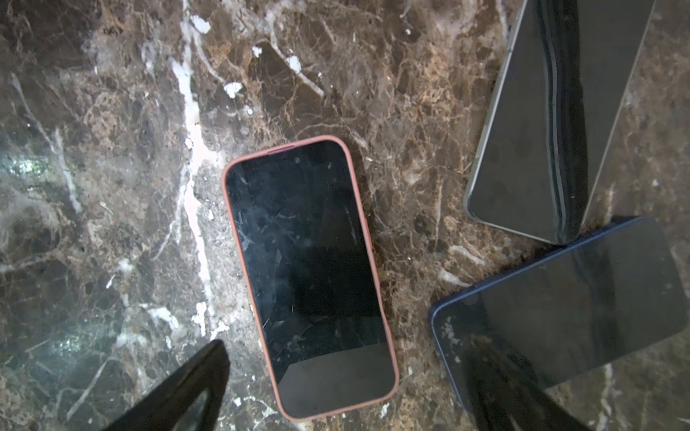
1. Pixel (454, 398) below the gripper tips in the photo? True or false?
true
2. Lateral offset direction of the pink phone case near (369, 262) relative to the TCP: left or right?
right
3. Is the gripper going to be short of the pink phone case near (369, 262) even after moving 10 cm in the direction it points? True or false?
false
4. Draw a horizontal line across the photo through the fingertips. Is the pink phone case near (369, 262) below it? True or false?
false
